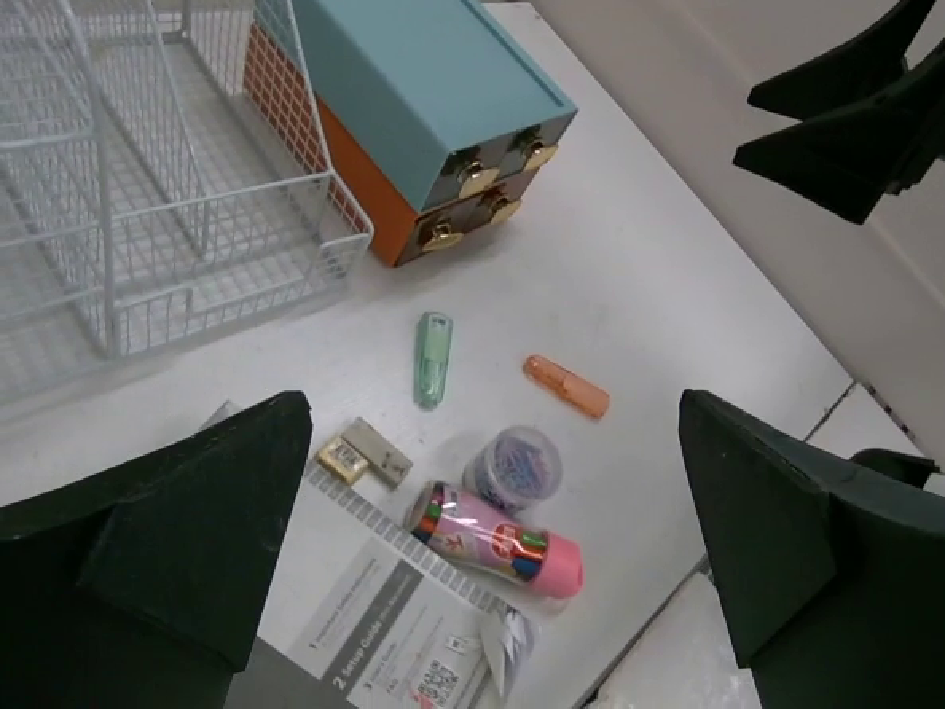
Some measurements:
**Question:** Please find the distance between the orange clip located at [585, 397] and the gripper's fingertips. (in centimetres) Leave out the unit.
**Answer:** 42.0

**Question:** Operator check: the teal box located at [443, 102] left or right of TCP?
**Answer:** left

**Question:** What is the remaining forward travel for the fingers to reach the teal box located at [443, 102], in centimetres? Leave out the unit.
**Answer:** 35.0

